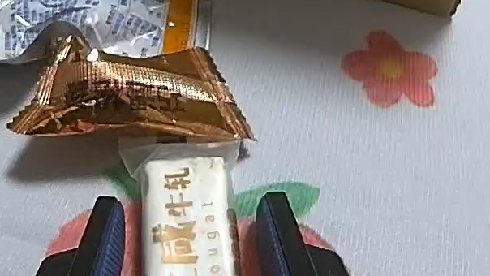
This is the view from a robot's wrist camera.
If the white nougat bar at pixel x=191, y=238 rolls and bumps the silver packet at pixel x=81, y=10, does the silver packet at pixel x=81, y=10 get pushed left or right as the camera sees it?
left
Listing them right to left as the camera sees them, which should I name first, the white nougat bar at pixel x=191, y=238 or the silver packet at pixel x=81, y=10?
the white nougat bar
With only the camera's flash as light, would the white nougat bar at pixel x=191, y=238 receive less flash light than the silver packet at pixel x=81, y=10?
no
